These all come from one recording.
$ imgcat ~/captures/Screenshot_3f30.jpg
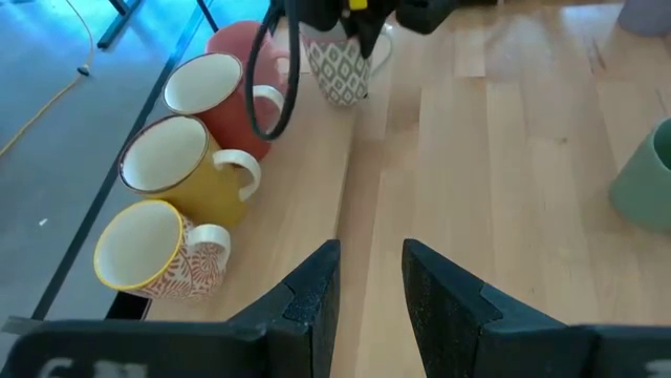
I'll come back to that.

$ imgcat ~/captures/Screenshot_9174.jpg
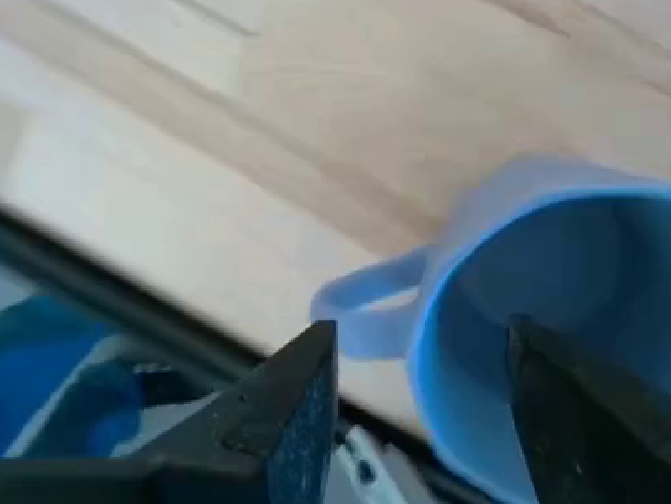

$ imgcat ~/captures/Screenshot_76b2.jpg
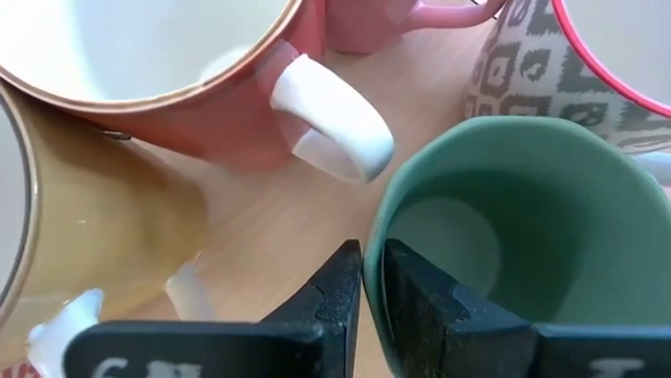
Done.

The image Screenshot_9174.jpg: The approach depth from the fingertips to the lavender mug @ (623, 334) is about 83 millimeters.
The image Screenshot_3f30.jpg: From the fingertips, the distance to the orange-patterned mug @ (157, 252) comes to 263 millimeters.
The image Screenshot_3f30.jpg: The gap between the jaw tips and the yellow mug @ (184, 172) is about 256 millimeters.
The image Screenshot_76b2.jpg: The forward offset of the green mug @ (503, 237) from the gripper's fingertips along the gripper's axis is 42 millimeters.
